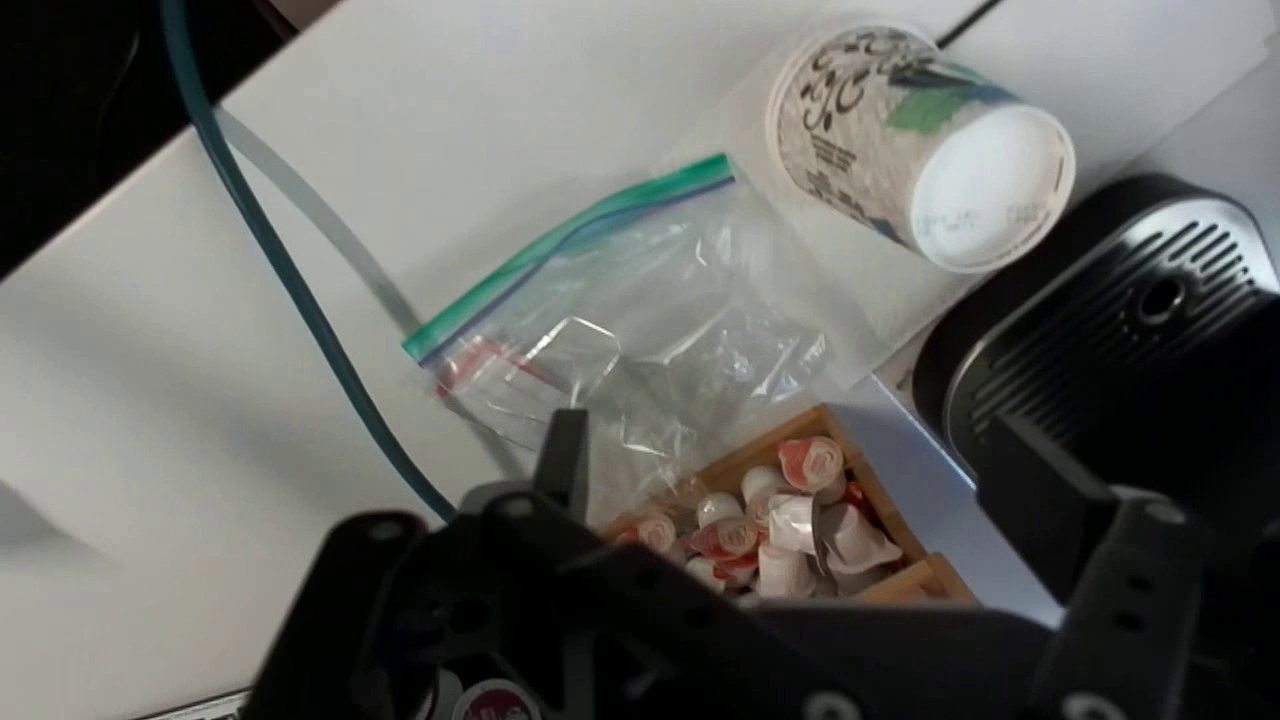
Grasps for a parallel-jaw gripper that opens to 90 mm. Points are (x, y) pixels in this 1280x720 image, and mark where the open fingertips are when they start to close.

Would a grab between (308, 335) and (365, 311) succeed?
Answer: Yes

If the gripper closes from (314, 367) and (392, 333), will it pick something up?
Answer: Yes

